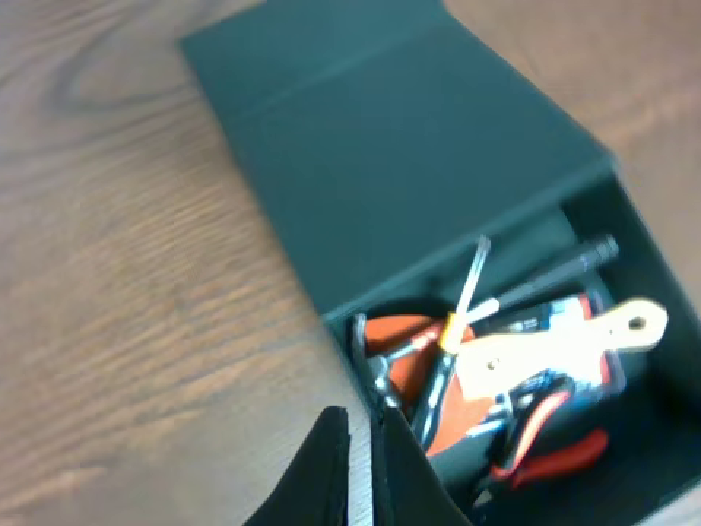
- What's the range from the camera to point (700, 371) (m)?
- Around 0.287 metres.
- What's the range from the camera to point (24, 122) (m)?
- Around 0.352 metres.
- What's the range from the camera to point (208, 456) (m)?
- Around 0.331 metres.
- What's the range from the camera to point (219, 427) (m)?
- Around 0.333 metres.
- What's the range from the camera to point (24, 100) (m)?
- Around 0.354 metres.
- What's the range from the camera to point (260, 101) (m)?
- Around 0.359 metres.
